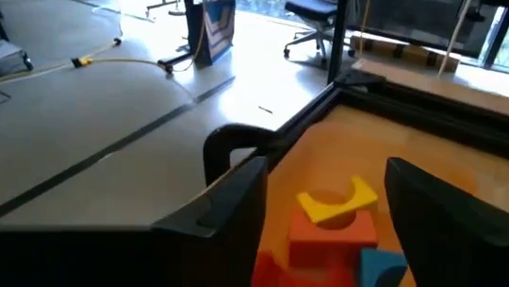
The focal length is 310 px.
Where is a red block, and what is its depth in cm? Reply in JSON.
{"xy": [320, 244], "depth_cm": 20.4}
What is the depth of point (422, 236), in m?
0.08
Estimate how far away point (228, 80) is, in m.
2.31
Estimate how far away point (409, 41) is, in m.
2.97
